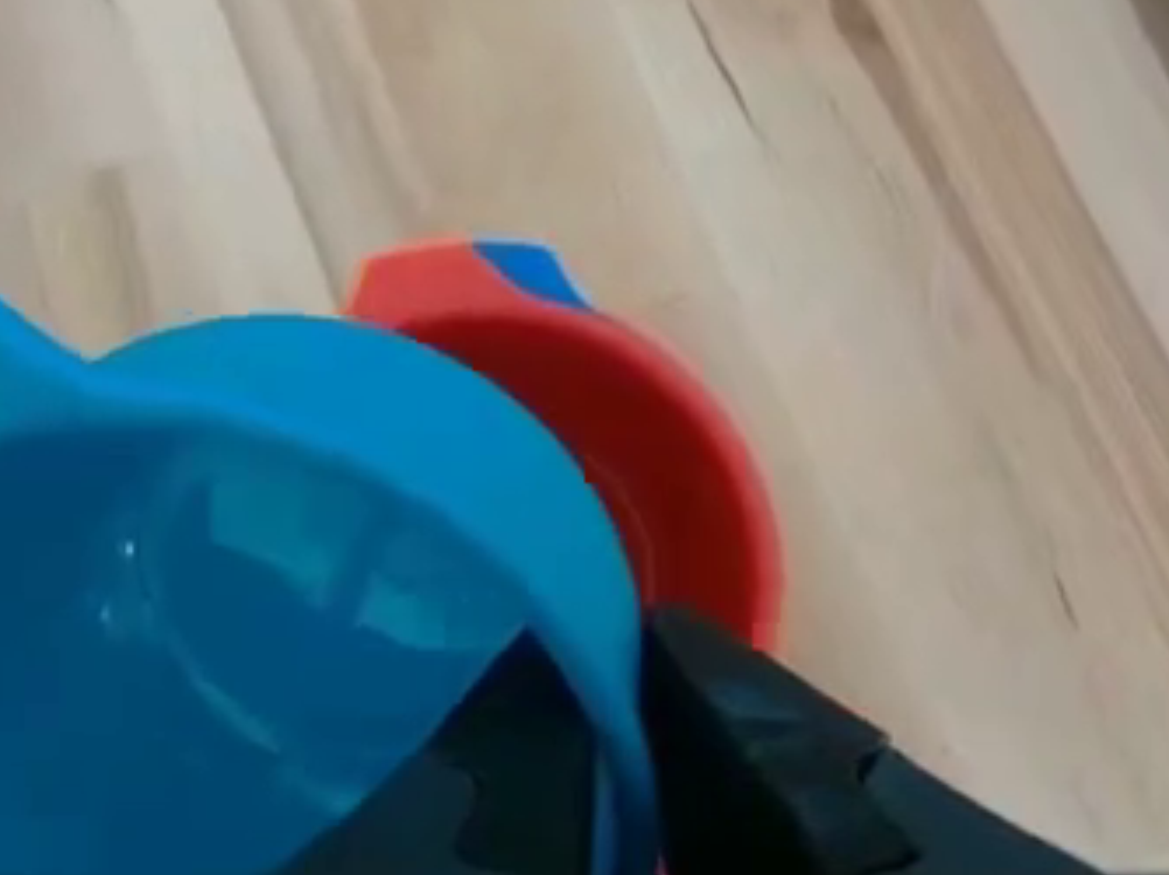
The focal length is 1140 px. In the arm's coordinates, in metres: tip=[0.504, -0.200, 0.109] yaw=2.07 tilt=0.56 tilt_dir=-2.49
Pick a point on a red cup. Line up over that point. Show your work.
Red cup: pixel (631, 442)
Going straight down, the gripper lands at: (630, 654)
Offset right in the image ≈ 0.001 m
Offset up in the image ≈ 0.029 m
Image right, in the arm's axes = (cos(yaw), sin(yaw)) = (cos(2.07), sin(2.07)) = (-0.479, 0.878)
Image up, in the arm's axes = (-sin(yaw), cos(yaw)) = (-0.878, -0.479)
Move = offset right · image right + offset up · image up = 0.001 · (-0.479, 0.878) + 0.029 · (-0.878, -0.479) = (-0.026, -0.013) m
Target = tip + move = (0.504, -0.200) + (-0.026, -0.013) = (0.478, -0.213) m
Length of the move = √((-0.026)² + (-0.013)²) = 0.029 m
Already lined up (within 0.02 m)? 0.029 ≥ 0.02, so no
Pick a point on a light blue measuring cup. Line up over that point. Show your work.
Light blue measuring cup: pixel (197, 635)
Going straight down, the gripper lands at: (630, 654)
Offset right in the image ≈ -0.045 m
Offset up in the image ≈ 0.001 m
Image right, in the arm's axes = (cos(yaw), sin(yaw)) = (cos(2.07), sin(2.07)) = (-0.479, 0.878)
Image up, in the arm's axes = (-sin(yaw), cos(yaw)) = (-0.878, -0.479)
Move = offset right · image right + offset up · image up = -0.045 · (-0.479, 0.878) + 0.001 · (-0.878, -0.479) = (0.021, -0.040) m
Target = tip + move = (0.504, -0.200) + (0.021, -0.040) = (0.525, -0.240) m
Length of the move = √(0.021² + (-0.040)²) = 0.045 m
Already lined up (within 0.02 m)? 0.045 ≥ 0.02, so no
